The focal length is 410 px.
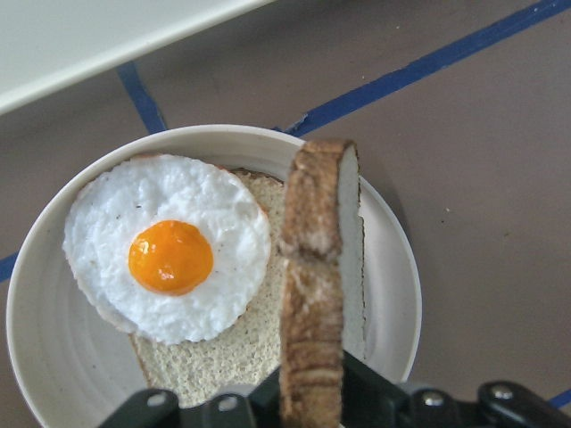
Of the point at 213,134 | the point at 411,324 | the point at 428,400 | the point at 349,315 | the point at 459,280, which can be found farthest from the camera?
the point at 459,280

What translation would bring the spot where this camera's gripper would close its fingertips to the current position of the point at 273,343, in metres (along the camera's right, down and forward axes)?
(-0.020, 0.009, 0.055)

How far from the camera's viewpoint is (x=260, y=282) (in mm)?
200

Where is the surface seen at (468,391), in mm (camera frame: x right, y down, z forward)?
(113, 114, 260)

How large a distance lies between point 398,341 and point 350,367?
0.099m

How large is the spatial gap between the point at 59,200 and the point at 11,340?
69 mm

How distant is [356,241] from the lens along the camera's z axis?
15.1cm

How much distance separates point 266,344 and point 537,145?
0.611ft

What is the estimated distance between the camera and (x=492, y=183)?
0.233 m

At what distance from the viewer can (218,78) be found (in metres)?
0.201

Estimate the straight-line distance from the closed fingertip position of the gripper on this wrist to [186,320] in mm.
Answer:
70

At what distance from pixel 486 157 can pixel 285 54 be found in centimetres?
12.4

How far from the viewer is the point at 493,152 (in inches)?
9.02

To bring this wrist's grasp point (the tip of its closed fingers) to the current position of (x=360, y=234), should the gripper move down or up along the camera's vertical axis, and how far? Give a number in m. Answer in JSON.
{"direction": "up", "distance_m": 0.050}

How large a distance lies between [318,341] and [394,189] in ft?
0.459

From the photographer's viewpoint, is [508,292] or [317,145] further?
[508,292]

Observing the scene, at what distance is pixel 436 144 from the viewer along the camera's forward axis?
0.733 feet

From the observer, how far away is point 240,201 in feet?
0.622

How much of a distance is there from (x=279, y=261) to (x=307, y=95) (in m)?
0.085

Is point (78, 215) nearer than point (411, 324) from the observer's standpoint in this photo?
Yes

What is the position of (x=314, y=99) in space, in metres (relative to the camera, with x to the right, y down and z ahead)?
(0.012, -0.057, 0.209)

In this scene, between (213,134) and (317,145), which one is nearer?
(317,145)

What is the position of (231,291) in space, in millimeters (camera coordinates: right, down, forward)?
(-28, 38, 196)

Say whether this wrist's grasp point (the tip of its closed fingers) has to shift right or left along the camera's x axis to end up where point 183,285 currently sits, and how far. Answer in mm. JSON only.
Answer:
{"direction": "left", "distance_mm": 59}

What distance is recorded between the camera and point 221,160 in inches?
7.58

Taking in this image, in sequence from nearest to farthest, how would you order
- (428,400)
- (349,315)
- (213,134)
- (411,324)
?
(428,400) < (349,315) < (213,134) < (411,324)

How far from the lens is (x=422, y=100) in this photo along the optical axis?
0.713ft
